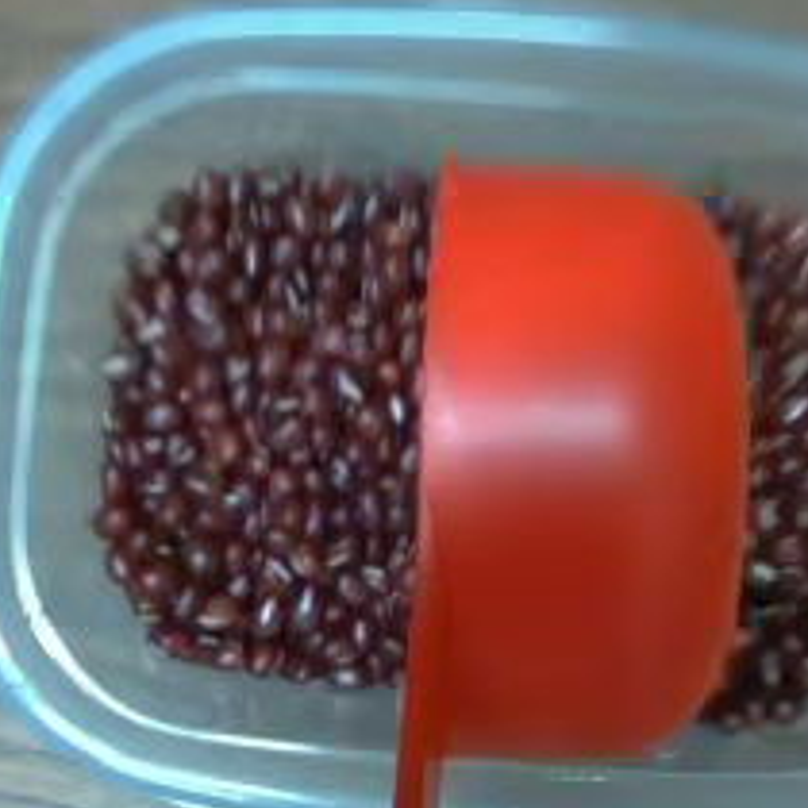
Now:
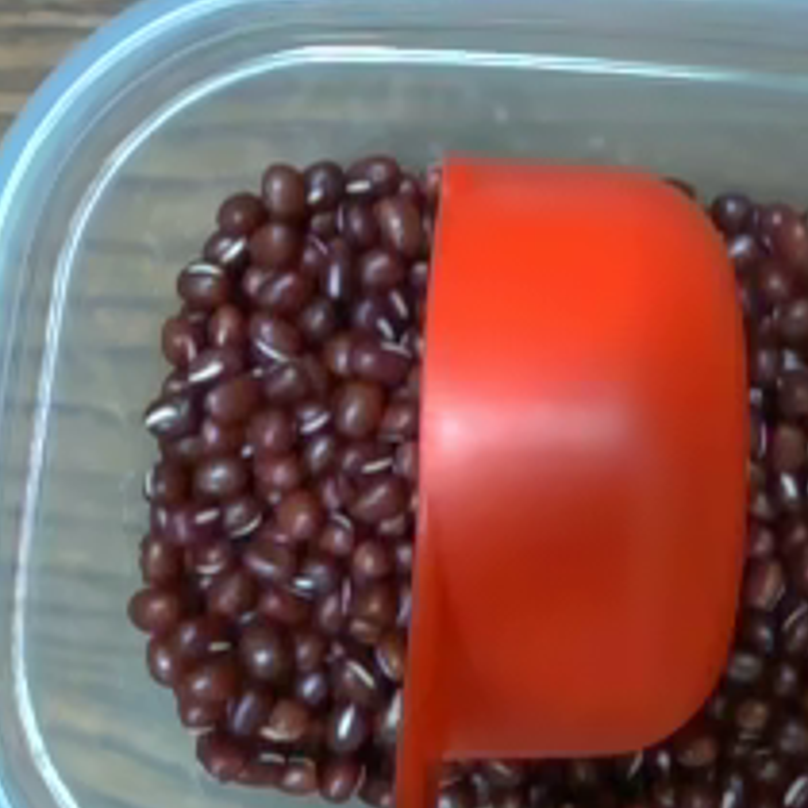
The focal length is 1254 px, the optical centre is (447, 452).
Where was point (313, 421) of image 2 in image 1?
[236, 371]
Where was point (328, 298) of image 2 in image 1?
[247, 274]
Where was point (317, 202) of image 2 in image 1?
[236, 197]
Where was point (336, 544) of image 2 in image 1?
[256, 469]
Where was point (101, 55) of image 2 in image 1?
[75, 89]
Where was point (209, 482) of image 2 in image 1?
[154, 420]
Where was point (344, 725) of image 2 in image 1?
[265, 613]
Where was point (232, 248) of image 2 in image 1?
[170, 235]
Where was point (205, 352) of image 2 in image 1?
[150, 316]
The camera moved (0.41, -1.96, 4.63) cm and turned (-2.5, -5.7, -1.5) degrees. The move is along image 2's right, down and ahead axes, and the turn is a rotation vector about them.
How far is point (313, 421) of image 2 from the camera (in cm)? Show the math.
Same point in image 1: (236, 371)
Lens distortion: small
Corrected for the turn = (236, 371) rotated by (2.5, 5.7, 1.5) degrees = (365, 313)
Parallax in y = 313 - 421 = -108 px
Pixels from centre = 313 - 452 = -139 px
Depth = (focal length * move down - pixels from centre * move ahead) / parallax = (1254 * (-1.96) - (-139) * 4.63) / (-108) = (-2457.84 - (-643.57)) / (-108) = -1814.27 / (-108) = 16.8 cm
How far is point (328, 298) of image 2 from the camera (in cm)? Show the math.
Same point in image 1: (247, 274)
Lens distortion: small
Corrected for the turn = (247, 274) rotated by (2.5, 5.7, 1.5) degrees = (378, 216)
Parallax in y = 216 - 298 = -82 px
Pixels from centre = 216 - 452 = -236 px
Depth = (focal length * move down - pixels from centre * move ahead) / parallax = (1254 * (-1.96) - (-236) * 4.63) / (-82) = (-2457.84 - (-1092.68)) / (-82) = -1365.16 / (-82) = 16.6 cm
